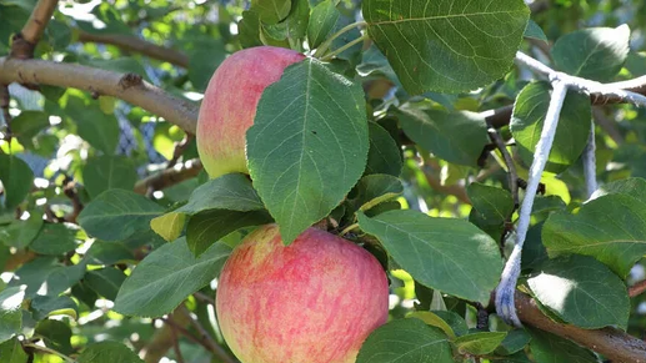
Let me know whether the green leaf at column 308, row 145 exceeds 3 inches in width. (yes/no) Answer: no
How far does the leaf stem at column 335, row 36 extend at its longest? Answer: About 1.1 inches, I think.
From the image, estimate how long the green leaf at column 308, row 145 really is. Answer: 3.0 inches, roughly.
